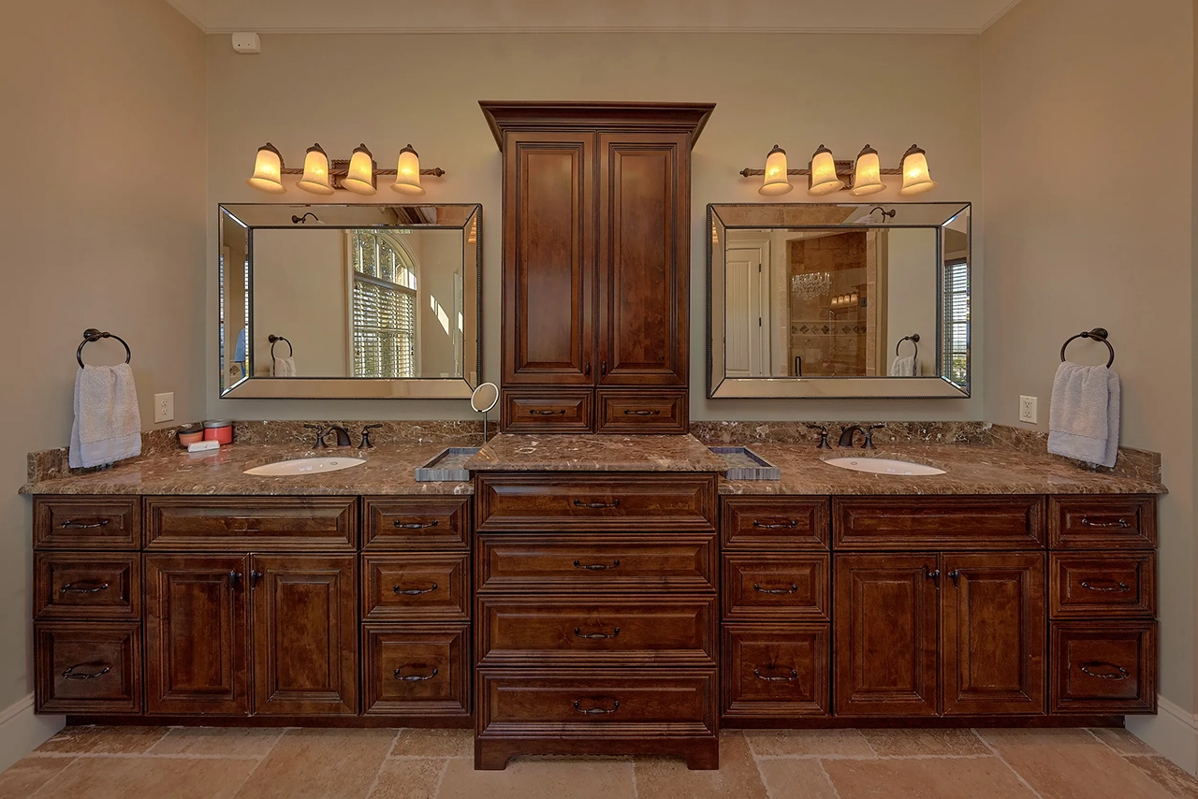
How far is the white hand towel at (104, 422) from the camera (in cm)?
181.6
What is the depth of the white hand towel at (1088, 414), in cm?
180.4
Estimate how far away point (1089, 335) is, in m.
1.85
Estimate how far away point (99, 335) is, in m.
1.85
